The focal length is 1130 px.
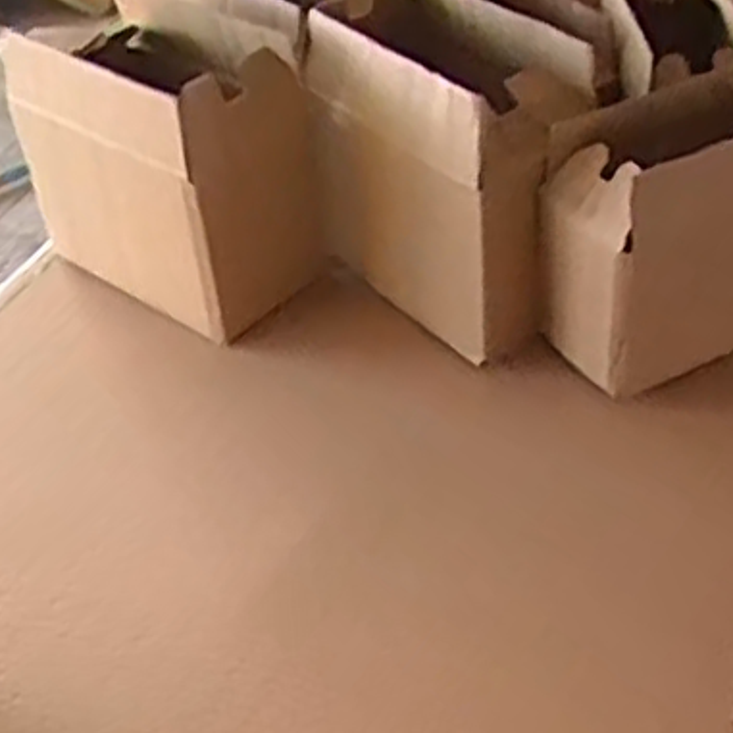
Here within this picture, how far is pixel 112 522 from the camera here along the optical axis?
0.798m

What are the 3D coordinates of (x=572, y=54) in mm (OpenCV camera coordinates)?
(153, -231, 825)

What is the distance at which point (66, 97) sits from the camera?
0.889 m

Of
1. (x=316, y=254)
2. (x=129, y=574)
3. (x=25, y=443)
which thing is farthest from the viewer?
(x=316, y=254)

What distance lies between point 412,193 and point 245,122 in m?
0.161

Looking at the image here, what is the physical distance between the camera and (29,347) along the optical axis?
947 mm

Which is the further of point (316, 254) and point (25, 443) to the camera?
point (316, 254)

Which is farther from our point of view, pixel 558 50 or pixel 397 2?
pixel 397 2

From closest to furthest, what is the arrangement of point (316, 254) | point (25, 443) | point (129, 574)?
point (129, 574), point (25, 443), point (316, 254)

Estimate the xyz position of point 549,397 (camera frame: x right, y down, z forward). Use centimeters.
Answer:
(13.5, 2.3, 83.7)

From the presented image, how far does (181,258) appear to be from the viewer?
895mm

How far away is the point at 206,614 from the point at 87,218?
386 mm

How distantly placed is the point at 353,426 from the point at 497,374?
118 millimetres

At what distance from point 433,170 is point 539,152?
0.252ft

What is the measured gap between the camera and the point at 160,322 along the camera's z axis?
37.73 inches

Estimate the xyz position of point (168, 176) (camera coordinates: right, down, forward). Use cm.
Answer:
(-14.8, -14.2, 84.3)

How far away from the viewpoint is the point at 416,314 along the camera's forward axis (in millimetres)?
929

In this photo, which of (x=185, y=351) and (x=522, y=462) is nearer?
(x=522, y=462)

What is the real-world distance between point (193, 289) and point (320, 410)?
0.157m

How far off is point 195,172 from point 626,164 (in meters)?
0.312

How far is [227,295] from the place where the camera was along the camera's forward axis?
90.0cm

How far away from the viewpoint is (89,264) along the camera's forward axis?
3.299 ft

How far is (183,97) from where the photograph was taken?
2.652ft
